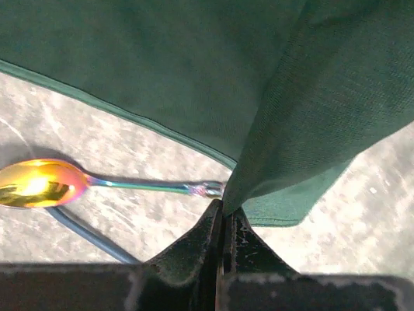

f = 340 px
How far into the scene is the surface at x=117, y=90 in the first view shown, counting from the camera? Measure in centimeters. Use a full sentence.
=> From where the picture was taken, the surface at x=117, y=90 in the first view shown is about 22.2 centimetres away.
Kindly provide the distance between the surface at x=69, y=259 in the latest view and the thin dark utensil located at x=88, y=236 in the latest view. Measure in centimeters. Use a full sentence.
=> The Euclidean distance from the surface at x=69, y=259 in the latest view to the thin dark utensil located at x=88, y=236 in the latest view measures 5.3 centimetres.
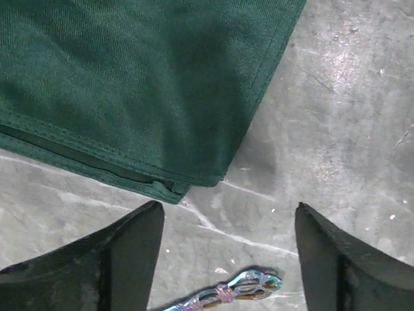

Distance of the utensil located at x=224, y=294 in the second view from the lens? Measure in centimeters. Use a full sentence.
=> By my estimate, the utensil located at x=224, y=294 in the second view is 19.9 centimetres from the camera.
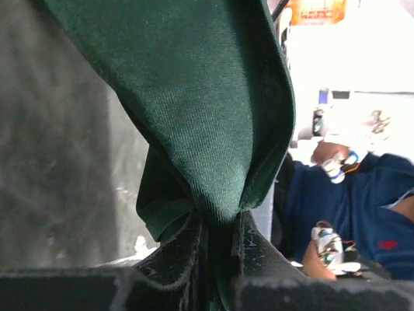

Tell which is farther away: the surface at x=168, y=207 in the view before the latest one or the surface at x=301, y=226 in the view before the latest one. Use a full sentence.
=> Of the two, the surface at x=168, y=207 in the view before the latest one and the surface at x=301, y=226 in the view before the latest one, the farther is the surface at x=168, y=207 in the view before the latest one.
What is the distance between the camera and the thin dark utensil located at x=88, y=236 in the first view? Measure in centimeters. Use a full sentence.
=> The picture puts the thin dark utensil located at x=88, y=236 in the first view at a depth of 29.1 centimetres.
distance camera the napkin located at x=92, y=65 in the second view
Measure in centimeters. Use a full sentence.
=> The napkin located at x=92, y=65 in the second view lies at roughly 14.5 centimetres from the camera.
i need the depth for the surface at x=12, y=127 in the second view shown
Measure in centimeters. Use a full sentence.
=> In camera coordinates, the surface at x=12, y=127 in the second view shown has a depth of 15.6 centimetres.
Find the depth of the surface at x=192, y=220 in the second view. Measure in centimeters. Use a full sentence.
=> The surface at x=192, y=220 in the second view appears at a camera distance of 17.9 centimetres.
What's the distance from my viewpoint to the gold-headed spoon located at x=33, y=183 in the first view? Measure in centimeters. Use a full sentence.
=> The gold-headed spoon located at x=33, y=183 in the first view appears at a camera distance of 24.6 centimetres.
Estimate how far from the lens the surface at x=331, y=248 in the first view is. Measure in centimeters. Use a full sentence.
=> The picture puts the surface at x=331, y=248 in the first view at a depth of 26.6 centimetres.
